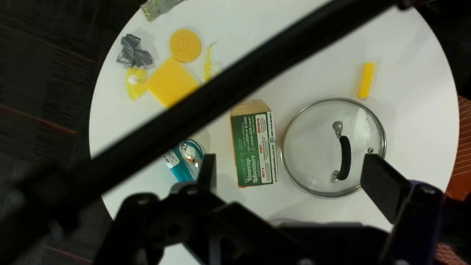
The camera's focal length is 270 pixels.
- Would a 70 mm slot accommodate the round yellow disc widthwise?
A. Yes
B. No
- A
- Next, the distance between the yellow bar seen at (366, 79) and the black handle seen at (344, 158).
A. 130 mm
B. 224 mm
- A
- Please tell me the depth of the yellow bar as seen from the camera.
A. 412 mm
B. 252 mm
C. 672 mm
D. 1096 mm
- A
